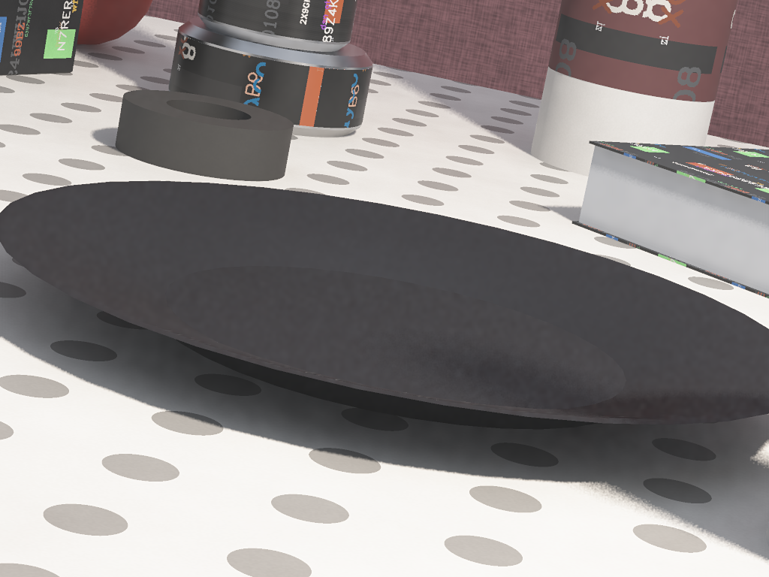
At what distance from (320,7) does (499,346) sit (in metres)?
0.327

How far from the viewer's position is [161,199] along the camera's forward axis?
0.646 metres

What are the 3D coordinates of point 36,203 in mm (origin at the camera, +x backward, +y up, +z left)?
(-599, 24, 97)

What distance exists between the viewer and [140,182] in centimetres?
65.2

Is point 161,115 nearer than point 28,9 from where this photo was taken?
Yes

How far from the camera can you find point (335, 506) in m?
0.450

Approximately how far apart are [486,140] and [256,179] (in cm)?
22.4

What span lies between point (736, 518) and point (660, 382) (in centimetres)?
8.5

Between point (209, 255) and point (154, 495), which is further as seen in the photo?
point (209, 255)

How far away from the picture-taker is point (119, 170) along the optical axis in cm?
75.3

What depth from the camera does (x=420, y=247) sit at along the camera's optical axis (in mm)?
668

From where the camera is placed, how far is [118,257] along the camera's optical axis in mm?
588

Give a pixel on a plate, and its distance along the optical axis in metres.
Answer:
(395,306), 0.617 metres

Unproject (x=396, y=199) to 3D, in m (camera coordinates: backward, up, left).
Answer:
(-0.800, 0.033, -0.005)

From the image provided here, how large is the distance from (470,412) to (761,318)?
0.228 metres

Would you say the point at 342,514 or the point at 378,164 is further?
the point at 378,164

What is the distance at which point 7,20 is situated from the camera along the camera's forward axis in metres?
0.894

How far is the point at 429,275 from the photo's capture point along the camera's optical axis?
0.655m
